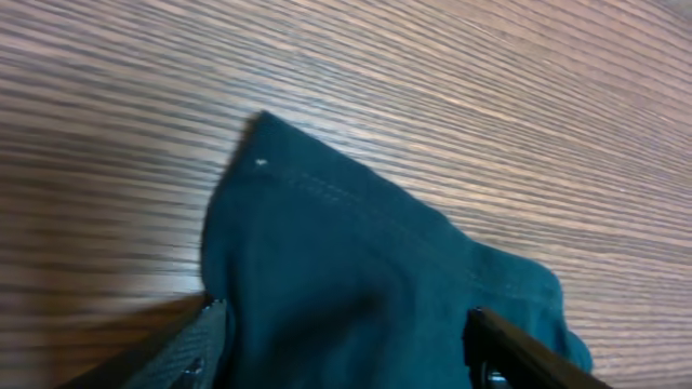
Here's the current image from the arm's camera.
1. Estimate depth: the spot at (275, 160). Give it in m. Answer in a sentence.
The range from the camera to the spot at (275, 160) is 0.107 m.
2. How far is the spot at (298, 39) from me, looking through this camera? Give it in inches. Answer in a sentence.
The spot at (298, 39) lies at roughly 4.6 in from the camera.
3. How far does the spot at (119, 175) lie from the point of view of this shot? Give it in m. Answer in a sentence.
The spot at (119, 175) is at a depth of 0.092 m.
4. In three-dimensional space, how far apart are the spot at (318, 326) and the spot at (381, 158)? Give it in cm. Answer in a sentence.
The direct distance between the spot at (318, 326) and the spot at (381, 158) works out to 6.1 cm.
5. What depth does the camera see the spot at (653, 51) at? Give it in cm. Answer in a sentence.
Relative to the camera, the spot at (653, 51) sits at a depth of 22.1 cm.
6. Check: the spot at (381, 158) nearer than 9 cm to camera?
no
